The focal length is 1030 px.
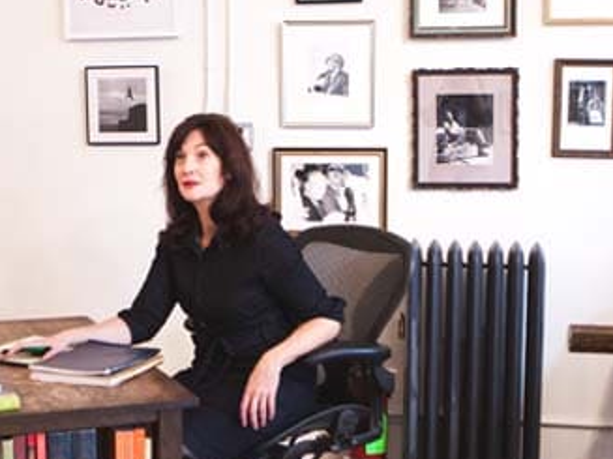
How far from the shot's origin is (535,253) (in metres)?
3.24

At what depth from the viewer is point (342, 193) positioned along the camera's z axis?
3.36 meters

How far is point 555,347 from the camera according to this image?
344cm

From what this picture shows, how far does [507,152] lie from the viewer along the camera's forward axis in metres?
3.36

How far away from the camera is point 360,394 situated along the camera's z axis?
2665mm

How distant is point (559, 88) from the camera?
11.0 feet

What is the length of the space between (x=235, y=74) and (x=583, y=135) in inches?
43.0

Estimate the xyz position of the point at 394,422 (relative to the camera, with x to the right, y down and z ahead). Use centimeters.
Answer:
(27, 62, 346)

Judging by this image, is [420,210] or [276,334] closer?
[276,334]

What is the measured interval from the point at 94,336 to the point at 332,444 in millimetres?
632

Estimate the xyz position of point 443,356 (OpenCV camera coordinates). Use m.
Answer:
(0.41, 0.39, 3.28)

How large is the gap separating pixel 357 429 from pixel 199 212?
66 centimetres

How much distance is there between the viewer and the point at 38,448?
6.26ft

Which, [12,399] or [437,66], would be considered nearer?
[12,399]

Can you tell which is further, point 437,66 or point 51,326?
point 437,66

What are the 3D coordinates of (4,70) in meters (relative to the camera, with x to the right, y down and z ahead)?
(-0.99, -0.52, 3.28)

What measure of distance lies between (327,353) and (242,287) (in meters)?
0.25

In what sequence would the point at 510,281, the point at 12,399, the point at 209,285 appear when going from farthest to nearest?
the point at 510,281, the point at 209,285, the point at 12,399

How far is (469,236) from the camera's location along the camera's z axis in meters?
3.40

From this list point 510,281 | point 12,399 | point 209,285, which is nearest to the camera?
point 12,399

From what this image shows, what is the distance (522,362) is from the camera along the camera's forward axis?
3238 millimetres

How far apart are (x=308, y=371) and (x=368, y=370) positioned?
17 cm

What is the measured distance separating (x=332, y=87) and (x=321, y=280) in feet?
2.44
